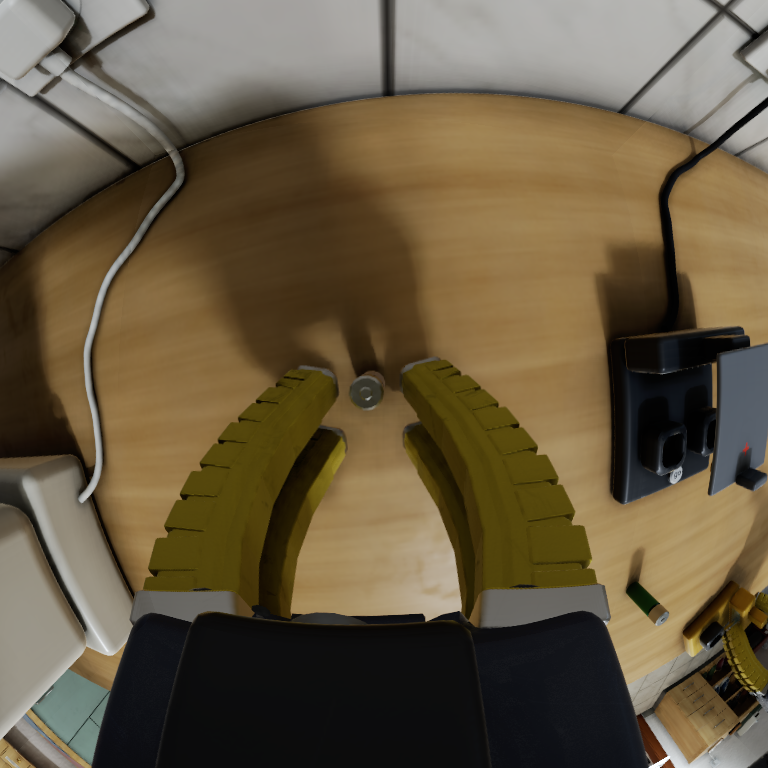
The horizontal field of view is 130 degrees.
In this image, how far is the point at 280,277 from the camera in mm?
181

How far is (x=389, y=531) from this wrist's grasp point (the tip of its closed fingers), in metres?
0.090

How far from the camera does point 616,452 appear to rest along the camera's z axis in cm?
18.0

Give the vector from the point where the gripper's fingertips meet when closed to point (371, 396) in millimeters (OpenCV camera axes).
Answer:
(0, -8, -11)

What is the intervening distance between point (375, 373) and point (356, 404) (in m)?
0.032

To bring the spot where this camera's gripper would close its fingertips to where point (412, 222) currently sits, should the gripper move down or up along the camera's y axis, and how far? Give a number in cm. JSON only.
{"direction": "up", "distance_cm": 10.4}

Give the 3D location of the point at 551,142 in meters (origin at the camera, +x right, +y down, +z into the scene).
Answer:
(0.114, -0.165, 0.169)

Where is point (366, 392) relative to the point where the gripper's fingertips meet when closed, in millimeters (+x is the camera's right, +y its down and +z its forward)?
(-2, -9, -12)

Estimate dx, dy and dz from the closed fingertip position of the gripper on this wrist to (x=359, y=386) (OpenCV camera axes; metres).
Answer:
(-0.005, -0.012, -0.010)

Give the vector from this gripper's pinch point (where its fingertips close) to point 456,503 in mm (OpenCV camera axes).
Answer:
(30, 28, -37)

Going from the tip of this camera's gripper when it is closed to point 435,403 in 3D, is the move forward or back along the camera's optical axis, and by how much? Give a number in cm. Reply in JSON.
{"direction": "back", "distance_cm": 3.6}

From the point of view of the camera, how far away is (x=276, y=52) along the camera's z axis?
0.117m

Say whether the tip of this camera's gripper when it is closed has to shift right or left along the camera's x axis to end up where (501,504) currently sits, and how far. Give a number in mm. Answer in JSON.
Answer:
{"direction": "right", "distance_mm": 32}

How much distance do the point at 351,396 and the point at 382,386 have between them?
0.013 meters

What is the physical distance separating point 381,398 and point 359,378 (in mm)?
12

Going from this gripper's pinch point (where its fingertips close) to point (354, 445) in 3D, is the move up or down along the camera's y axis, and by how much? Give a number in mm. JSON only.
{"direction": "down", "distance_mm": 22}

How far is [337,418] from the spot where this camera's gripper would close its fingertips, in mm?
46

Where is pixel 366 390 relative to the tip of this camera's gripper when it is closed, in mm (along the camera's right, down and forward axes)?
(-2, -10, -12)

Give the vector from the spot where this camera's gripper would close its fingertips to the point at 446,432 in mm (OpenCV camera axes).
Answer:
(24, 2, -47)

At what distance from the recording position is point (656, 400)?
167mm
